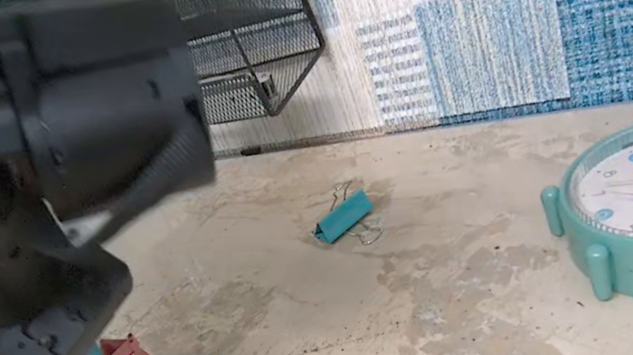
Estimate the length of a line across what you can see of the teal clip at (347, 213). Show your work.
Actual size ≈ 5.7 cm
Opposite edges: (318, 239), (368, 196)
Size in pixels = sqrt((368 - 318)^2 + (239 - 196)^2) = 66 px
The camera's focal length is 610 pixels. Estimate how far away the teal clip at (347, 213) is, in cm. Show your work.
Distance from the camera = focal length * actual size / size in pixels = 610 * 5.7 / 66 = 52.7 cm
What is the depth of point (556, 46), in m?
0.554
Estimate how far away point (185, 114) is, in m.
0.220
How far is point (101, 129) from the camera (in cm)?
21.0
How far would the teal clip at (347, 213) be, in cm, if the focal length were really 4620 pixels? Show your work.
Distance from the camera = focal length * actual size / size in pixels = 4620 * 5.7 / 66 = 399.0 cm
